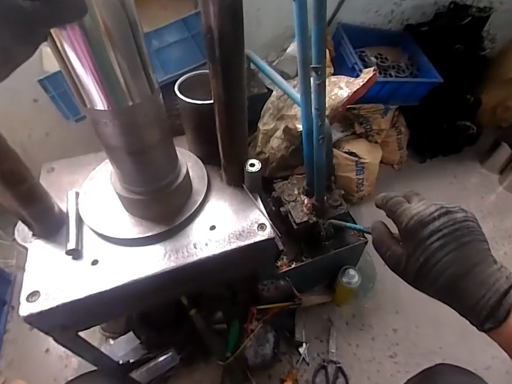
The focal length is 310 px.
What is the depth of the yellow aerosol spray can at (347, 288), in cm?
95.4
